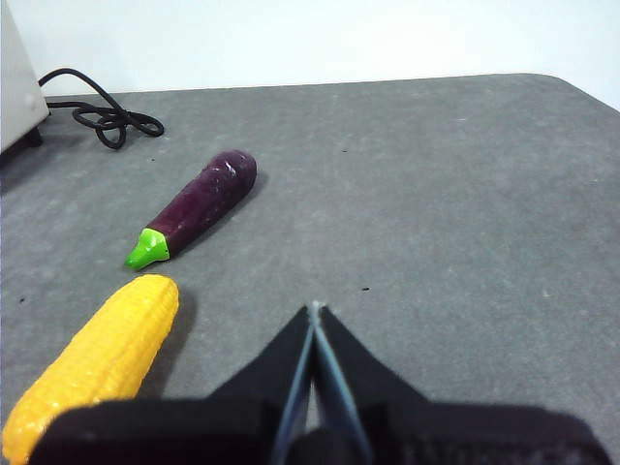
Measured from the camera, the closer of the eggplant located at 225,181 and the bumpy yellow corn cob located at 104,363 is the bumpy yellow corn cob.
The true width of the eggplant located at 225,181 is 4 cm.
